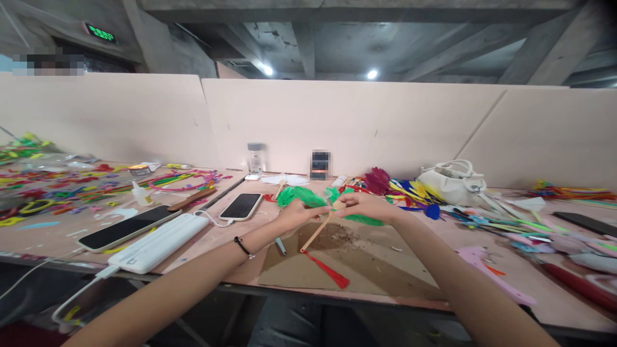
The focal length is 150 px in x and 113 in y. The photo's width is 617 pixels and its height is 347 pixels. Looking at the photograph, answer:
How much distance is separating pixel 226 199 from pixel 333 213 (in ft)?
1.21

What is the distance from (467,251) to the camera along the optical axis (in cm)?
31.6

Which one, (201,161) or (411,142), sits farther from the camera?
(201,161)

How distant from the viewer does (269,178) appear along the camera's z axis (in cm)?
68.7

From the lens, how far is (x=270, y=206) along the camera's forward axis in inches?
18.90

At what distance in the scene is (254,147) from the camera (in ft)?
2.15

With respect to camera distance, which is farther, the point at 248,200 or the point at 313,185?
the point at 313,185

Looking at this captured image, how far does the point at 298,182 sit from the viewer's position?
65.4 cm

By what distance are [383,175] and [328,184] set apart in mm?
248

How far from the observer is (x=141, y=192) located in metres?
0.45

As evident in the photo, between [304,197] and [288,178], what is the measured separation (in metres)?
0.36

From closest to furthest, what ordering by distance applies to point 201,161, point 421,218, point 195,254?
point 195,254 → point 421,218 → point 201,161

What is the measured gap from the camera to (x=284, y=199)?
1.703 feet

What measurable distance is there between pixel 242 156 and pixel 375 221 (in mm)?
676

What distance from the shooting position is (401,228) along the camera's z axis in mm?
266

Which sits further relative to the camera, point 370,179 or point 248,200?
point 370,179

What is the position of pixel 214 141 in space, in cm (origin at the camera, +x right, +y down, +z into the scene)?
(-41.5, -21.2, 72.3)

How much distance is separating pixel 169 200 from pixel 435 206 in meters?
0.87

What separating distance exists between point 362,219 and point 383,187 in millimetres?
350

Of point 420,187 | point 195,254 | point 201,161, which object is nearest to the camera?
point 195,254

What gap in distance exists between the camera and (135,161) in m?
0.81

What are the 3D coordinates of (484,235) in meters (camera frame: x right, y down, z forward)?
(0.484, 0.212, 0.411)

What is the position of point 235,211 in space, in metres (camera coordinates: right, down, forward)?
(-0.192, 0.133, 0.432)
